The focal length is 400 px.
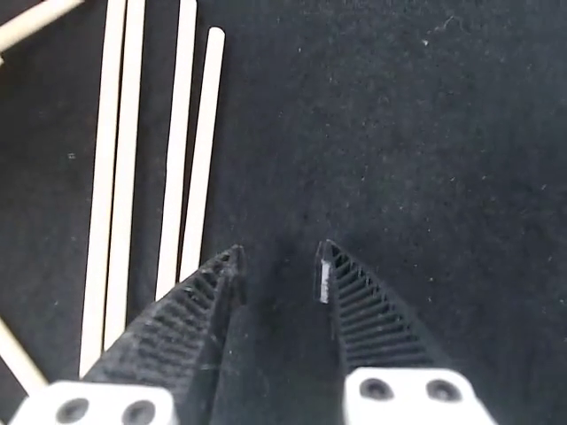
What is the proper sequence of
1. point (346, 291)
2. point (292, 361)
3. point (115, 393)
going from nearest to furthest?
point (115, 393) < point (346, 291) < point (292, 361)

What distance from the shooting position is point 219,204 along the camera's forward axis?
15.0 cm

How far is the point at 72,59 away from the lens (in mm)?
154

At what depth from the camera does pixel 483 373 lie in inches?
5.82

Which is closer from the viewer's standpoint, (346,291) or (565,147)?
(346,291)

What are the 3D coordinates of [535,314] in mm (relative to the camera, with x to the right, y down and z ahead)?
(96, 41, 151)

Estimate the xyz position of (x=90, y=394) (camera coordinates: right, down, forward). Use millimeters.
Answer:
(-35, 35, 75)

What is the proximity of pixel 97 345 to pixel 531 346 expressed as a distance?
158mm

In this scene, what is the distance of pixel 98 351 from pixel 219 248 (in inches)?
2.15

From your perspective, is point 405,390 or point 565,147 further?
point 565,147

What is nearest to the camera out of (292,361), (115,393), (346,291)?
(115,393)

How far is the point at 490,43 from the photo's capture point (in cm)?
16.4

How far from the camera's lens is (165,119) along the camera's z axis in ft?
0.502

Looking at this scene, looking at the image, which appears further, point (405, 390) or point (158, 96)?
point (158, 96)

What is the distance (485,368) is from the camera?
0.486 feet

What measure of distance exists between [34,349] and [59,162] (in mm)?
67

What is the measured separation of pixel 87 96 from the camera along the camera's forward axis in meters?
0.153

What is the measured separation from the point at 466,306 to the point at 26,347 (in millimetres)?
159

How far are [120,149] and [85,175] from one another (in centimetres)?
1.6

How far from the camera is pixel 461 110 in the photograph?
0.524ft

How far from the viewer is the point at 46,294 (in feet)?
0.471

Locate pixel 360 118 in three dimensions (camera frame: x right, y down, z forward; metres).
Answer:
(0.032, -0.035, 0.157)

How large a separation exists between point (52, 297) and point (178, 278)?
0.044 meters
